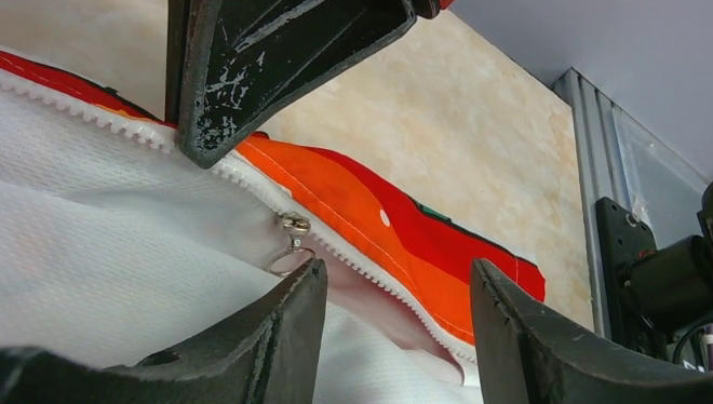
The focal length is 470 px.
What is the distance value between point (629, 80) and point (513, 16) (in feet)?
0.550

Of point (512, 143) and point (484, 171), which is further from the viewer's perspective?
point (512, 143)

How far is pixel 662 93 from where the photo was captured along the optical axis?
550 mm

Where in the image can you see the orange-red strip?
[384, 220]

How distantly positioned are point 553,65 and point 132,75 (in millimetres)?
492

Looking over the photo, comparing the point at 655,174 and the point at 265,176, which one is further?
the point at 655,174

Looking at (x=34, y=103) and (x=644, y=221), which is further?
(x=644, y=221)

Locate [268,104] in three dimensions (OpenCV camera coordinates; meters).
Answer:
(-0.026, -0.030, 0.145)

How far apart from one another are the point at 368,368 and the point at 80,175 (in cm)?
11.2

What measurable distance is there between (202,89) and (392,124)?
0.664ft

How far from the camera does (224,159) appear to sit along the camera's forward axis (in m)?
0.151

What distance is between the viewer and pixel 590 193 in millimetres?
416

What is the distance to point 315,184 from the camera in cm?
17.8

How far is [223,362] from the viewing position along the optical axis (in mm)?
71

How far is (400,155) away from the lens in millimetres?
308

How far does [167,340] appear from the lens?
0.141 m

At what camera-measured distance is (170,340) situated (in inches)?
5.58

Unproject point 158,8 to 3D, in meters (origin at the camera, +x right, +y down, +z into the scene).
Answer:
(-0.109, -0.107, 0.268)
